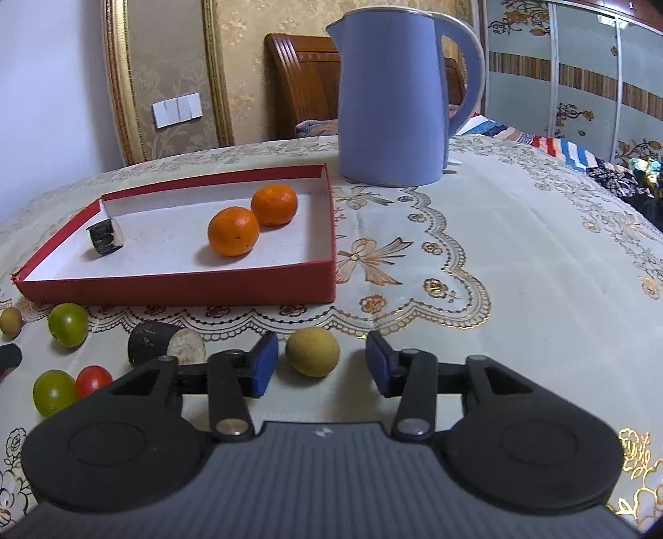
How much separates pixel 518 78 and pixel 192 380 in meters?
3.804

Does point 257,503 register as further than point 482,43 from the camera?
No

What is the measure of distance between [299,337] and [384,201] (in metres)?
0.229

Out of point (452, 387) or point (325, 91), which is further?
point (325, 91)

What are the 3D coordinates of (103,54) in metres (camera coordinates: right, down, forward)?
(-0.746, -0.707, 0.669)

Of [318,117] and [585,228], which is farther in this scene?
[318,117]

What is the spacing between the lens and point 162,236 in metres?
0.299

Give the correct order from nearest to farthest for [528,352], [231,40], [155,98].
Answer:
[528,352] < [155,98] < [231,40]

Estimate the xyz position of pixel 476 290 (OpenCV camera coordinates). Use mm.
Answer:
(111, 20, 203)

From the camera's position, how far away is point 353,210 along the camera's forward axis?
316 millimetres

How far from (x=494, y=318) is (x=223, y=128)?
1.129 m

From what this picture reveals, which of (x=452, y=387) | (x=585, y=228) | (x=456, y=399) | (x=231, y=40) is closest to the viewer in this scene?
(x=452, y=387)

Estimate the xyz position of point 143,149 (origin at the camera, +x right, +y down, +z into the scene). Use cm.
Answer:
(-60.2, -37.9, 86.9)

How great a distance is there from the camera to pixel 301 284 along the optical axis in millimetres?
193

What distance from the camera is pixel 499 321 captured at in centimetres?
17.5

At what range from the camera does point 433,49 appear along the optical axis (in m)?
0.299

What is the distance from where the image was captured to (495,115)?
2.869 meters

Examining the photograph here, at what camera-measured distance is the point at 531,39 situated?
6.731ft

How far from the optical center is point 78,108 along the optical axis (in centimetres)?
69.7

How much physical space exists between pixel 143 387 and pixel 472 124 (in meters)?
1.851

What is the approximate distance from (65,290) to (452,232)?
1.158ft

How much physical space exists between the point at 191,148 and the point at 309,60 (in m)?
0.640

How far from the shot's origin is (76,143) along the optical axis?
2.433 feet
